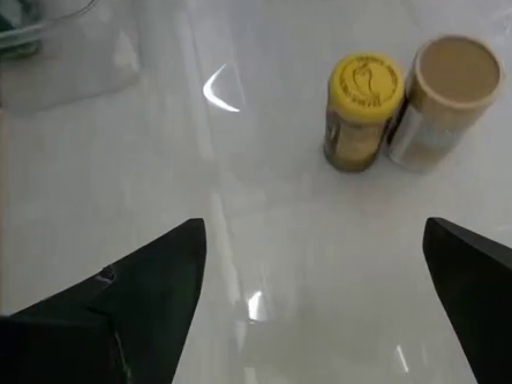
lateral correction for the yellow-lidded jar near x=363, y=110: 37 mm right
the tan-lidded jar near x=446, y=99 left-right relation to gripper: right
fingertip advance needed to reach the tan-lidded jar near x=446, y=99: 139 mm
